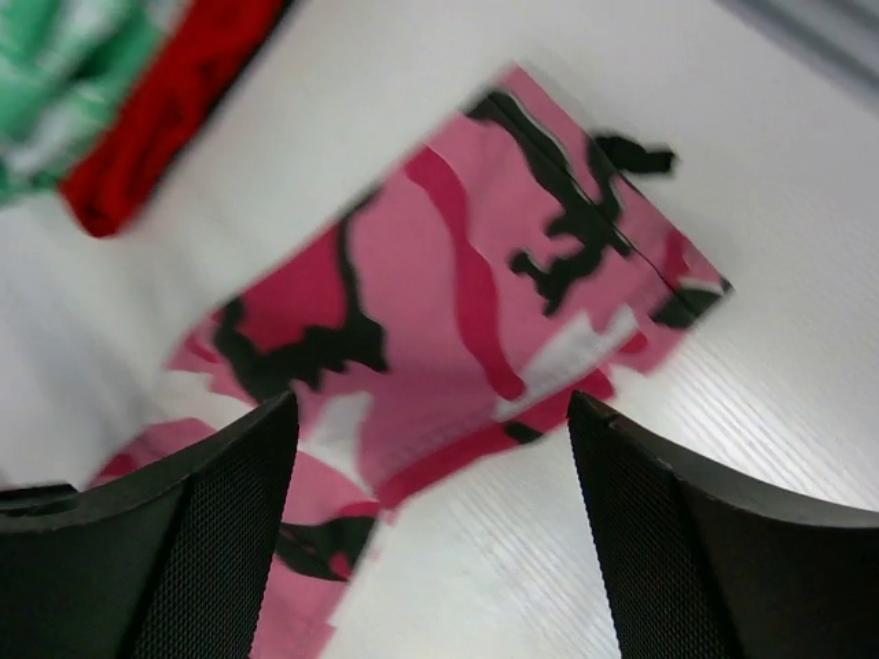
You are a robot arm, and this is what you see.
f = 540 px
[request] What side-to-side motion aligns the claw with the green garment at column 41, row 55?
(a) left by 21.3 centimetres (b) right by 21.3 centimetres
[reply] a
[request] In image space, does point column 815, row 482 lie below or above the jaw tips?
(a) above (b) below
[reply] b
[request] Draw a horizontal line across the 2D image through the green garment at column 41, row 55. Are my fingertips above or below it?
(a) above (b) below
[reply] b
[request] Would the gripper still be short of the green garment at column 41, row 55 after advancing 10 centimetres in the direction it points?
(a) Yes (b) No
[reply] a
